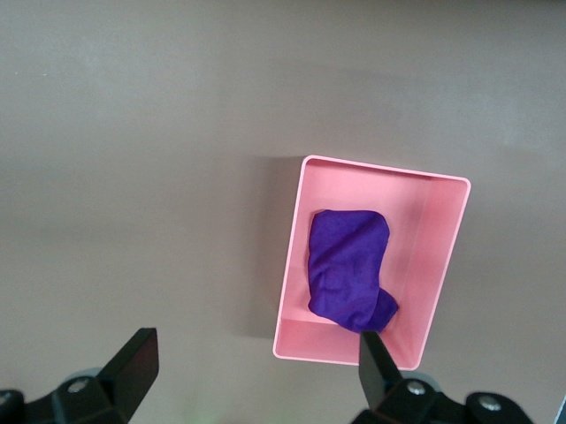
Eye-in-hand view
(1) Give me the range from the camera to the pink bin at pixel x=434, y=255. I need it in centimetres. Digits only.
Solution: 53.9
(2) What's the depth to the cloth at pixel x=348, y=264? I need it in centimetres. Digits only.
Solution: 58.5
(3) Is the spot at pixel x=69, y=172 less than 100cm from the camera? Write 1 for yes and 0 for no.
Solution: 1
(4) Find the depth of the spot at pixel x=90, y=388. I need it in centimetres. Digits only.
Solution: 10.6
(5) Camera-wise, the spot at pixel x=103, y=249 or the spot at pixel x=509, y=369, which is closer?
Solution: spot at pixel x=103, y=249
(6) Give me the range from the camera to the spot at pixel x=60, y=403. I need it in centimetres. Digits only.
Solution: 9.9
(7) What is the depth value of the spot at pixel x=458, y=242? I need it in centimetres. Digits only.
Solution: 60.9
